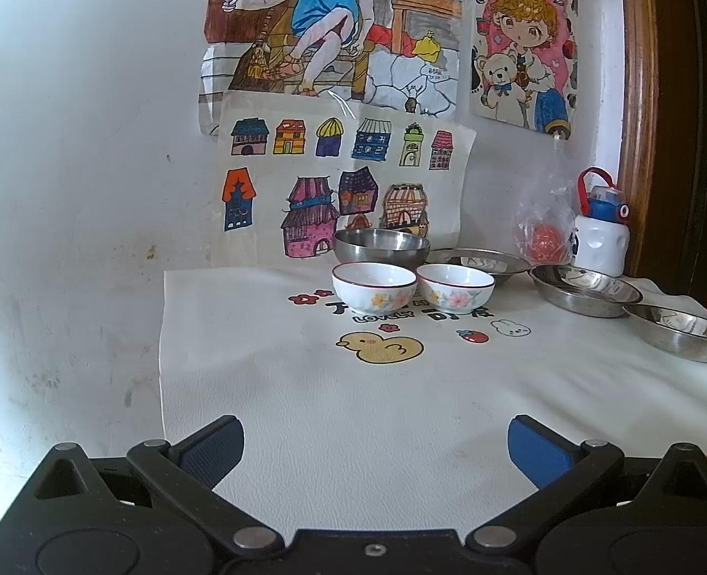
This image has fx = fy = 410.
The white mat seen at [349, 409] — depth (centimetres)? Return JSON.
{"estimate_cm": 25.5}
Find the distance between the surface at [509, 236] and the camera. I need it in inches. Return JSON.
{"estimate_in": 27.1}
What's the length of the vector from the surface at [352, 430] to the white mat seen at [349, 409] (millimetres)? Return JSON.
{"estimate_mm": 22}
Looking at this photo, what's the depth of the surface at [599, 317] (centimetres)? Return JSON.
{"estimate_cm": 42.6}
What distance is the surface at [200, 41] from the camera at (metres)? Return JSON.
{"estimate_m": 0.423}
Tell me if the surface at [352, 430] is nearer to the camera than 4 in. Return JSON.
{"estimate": false}
